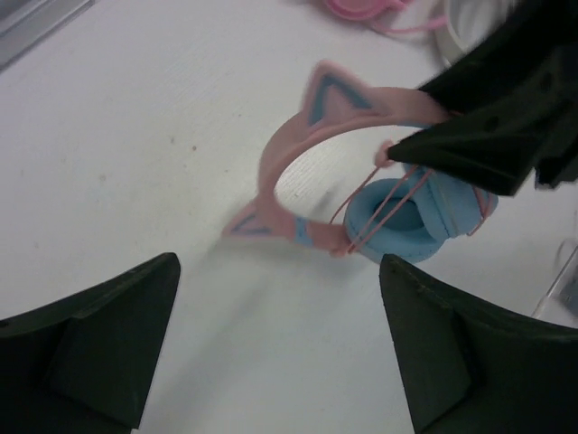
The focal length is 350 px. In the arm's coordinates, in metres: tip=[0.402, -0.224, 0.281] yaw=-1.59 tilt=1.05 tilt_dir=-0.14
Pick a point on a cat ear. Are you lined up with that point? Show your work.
Cat ear: pixel (338, 97)
Where the gripper would land, going straight down: (236, 267)
Error right in the image ≈ 0.035 m
Error up in the image ≈ 0.085 m
Image right, in the arm's axes = (cos(yaw), sin(yaw)) = (cos(-1.59), sin(-1.59)) = (-0.019, -1.000)
Image up, in the arm's axes = (-sin(yaw), cos(yaw)) = (1.000, -0.019)
Move = error right × image right + error up × image up = 0.035 × (-0.019, -1.000) + 0.085 × (1.000, -0.019) = (0.084, -0.037) m
Goal = tip + move = (0.402, -0.224) + (0.084, -0.037) = (0.486, -0.261) m
Distance to move = √(0.084² + (-0.037)²) = 0.092 m
Lined up (within 0.02 m)? 0.092 ≥ 0.02, so no
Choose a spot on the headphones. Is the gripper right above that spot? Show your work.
Headphones: pixel (404, 217)
Where the gripper would land, going straight down: (236, 267)
Error right in the image ≈ 0.130 m
Error up in the image ≈ 0.039 m
Image right, in the arm's axes = (cos(yaw), sin(yaw)) = (cos(-1.59), sin(-1.59)) = (-0.019, -1.000)
Image up, in the arm's axes = (-sin(yaw), cos(yaw)) = (1.000, -0.019)
Move = error right × image right + error up × image up = 0.130 × (-0.019, -1.000) + 0.039 × (1.000, -0.019) = (0.037, -0.131) m
Goal = tip + move = (0.402, -0.224) + (0.037, -0.131) = (0.439, -0.355) m
Distance to move = √(0.037² + (-0.131)²) = 0.136 m
Lined up (within 0.02 m)? 0.136 ≥ 0.02, so no
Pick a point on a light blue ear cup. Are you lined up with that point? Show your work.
Light blue ear cup: pixel (442, 212)
Where the gripper would land, going straight down: (236, 267)
Error right in the image ≈ 0.127 m
Error up in the image ≈ 0.033 m
Image right, in the arm's axes = (cos(yaw), sin(yaw)) = (cos(-1.59), sin(-1.59)) = (-0.019, -1.000)
Image up, in the arm's axes = (-sin(yaw), cos(yaw)) = (1.000, -0.019)
Move = error right × image right + error up × image up = 0.127 × (-0.019, -1.000) + 0.033 × (1.000, -0.019) = (0.031, -0.128) m
Goal = tip + move = (0.402, -0.224) + (0.031, -0.128) = (0.433, -0.352) m
Distance to move = √(0.031² + (-0.128)²) = 0.132 m
Lined up (within 0.02 m)? 0.132 ≥ 0.02, so no
